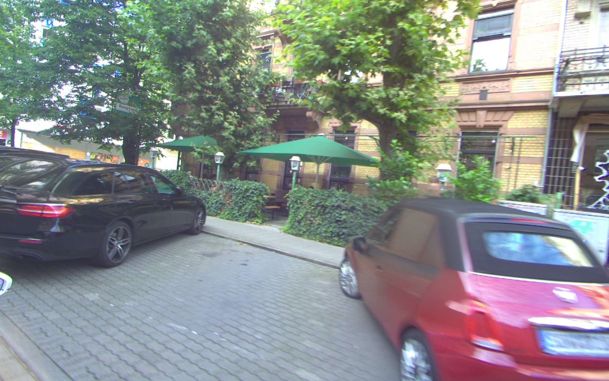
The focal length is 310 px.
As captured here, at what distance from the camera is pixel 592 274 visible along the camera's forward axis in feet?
6.90

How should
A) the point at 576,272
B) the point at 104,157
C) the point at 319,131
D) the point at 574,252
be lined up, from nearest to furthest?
1. the point at 576,272
2. the point at 574,252
3. the point at 319,131
4. the point at 104,157

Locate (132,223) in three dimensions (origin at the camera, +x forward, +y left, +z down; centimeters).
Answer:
(502, 278, 37)

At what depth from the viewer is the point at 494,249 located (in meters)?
2.17

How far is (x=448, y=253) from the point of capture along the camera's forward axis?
2286mm

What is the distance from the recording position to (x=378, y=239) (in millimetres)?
3509

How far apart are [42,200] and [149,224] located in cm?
379

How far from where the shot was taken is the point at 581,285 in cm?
200

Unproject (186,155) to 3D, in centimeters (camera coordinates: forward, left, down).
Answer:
(1769, 675, -238)

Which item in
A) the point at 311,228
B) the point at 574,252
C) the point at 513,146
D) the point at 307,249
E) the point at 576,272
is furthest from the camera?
the point at 513,146

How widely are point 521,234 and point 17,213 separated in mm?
5203

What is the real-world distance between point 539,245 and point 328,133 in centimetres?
1050

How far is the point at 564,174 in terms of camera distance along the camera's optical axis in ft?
28.4

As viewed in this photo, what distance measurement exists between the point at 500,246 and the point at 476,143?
33.9 ft

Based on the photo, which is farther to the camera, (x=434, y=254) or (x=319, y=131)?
(x=319, y=131)

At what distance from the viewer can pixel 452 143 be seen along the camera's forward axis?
8962 mm

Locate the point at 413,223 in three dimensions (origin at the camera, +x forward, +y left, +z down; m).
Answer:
(2.87, -0.99, 0.22)

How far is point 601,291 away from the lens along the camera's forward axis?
2.04 m

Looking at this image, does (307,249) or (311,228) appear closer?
(307,249)

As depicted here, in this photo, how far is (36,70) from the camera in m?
10.5

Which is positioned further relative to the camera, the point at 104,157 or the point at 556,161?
the point at 104,157

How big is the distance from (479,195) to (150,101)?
15.9m

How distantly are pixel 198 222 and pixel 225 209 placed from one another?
2772 millimetres
